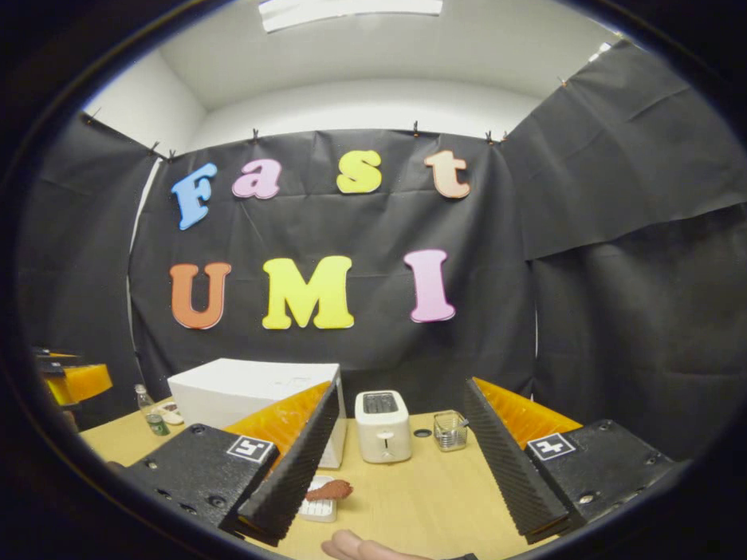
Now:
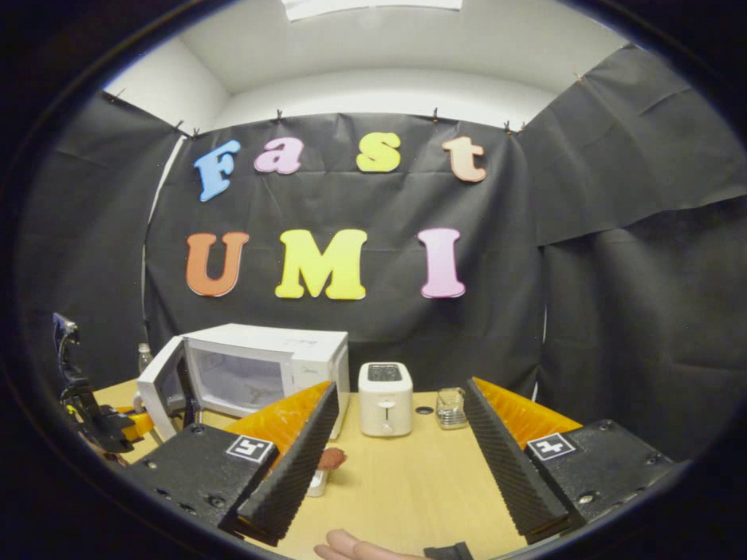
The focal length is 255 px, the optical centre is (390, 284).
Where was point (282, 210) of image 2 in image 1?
[263, 237]
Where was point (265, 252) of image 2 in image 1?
[248, 283]
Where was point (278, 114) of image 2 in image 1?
[254, 134]
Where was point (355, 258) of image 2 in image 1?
[341, 286]
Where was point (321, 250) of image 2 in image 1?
[306, 278]
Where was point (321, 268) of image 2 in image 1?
[307, 297]
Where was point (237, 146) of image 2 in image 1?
[213, 169]
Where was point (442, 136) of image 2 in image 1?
[424, 150]
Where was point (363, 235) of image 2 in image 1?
[347, 262]
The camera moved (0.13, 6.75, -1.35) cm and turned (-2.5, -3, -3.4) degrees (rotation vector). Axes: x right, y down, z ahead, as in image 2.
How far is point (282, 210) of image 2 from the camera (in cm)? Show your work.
In image 1: (263, 237)
Lens distortion: too large to triangulate
Depth by eye ≈ 99.3 cm
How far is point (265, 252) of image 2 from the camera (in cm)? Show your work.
In image 1: (248, 283)
Lens distortion: too large to triangulate
Depth by eye ≈ 95.0 cm
